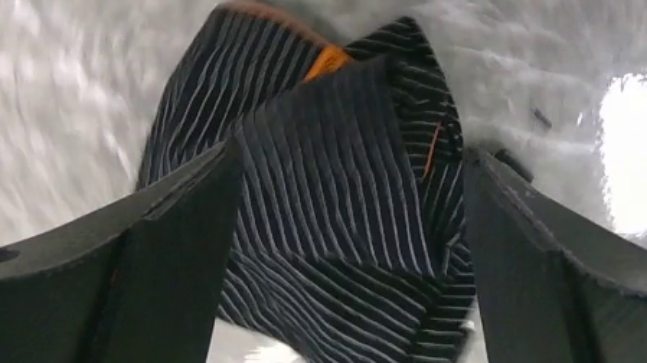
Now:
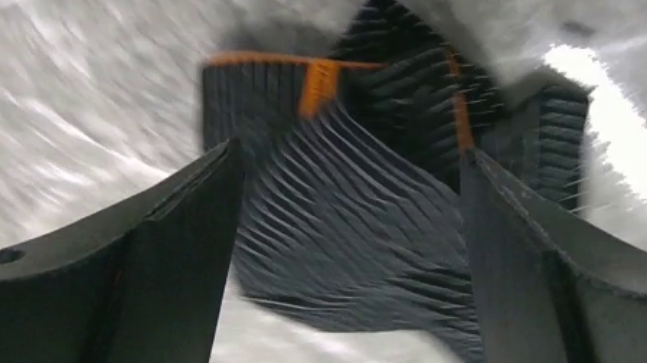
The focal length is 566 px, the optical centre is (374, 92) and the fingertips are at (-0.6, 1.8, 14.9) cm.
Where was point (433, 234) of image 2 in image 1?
[380, 224]
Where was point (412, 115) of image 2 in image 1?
[406, 117]
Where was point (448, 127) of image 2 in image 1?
[424, 146]
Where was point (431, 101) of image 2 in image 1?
[420, 116]
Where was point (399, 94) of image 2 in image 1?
[410, 92]
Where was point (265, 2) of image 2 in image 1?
out of view
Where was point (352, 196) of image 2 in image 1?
[333, 160]
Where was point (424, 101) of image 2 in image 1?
[416, 112]
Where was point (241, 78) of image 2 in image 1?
[259, 31]
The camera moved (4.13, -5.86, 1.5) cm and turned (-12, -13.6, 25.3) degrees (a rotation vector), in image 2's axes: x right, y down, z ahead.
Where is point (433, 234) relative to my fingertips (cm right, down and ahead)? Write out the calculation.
Same point in image 1: (380, 224)
Lens distortion: small
With the camera's turn undone = (380, 224) rotated by (12, 13.6, -25.3) degrees = (543, 64)
Parallax in y = 64 - 234 = -170 px
Pixels from centre = 64 - 92 = -28 px
Depth = (focal length * move down - pixels from centre * move ahead) / parallax = (566 * (-5.86) - (-28) * 1.5) / (-170) = (-3316.76 - (-42)) / (-170) = -3274.76 / (-170) = 19.3 cm
Right of the camera = (x - centre x) * depth / focal length = (433 - 374) * 19.3 / 566 = 2.0 cm
Down from the camera = (y - centre y) * depth / focal length = (234 - 92) * 19.3 / 566 = 4.8 cm
Offset = (right, down, depth) - fingertips = (2.0, 4.8, 19.3) - (-0.6, 1.8, 14.9) = (2.6, 3.0, 4.4) cm
Between the fingers? no
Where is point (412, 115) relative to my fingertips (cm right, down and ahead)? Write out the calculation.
Same point in image 1: (406, 117)
Lens distortion: small
With the camera's turn undone = (406, 117) rotated by (12, 13.6, -25.3) degrees = (524, -48)
Parallax in y = -48 - 115 = -163 px
Pixels from centre = -48 - 92 = -140 px
Depth = (focal length * move down - pixels from centre * move ahead) / parallax = (566 * (-5.86) - (-140) * 1.5) / (-163) = (-3316.76 - (-210)) / (-163) = -3106.76 / (-163) = 19.1 cm
Right of the camera = (x - centre x) * depth / focal length = (412 - 374) * 19.1 / 566 = 1.3 cm
Down from the camera = (y - centre y) * depth / focal length = (115 - 92) * 19.1 / 566 = 0.8 cm
Offset = (right, down, depth) - fingertips = (1.3, 0.8, 19.1) - (-0.6, 1.8, 14.9) = (1.9, -1.0, 4.2) cm
Between the fingers? no
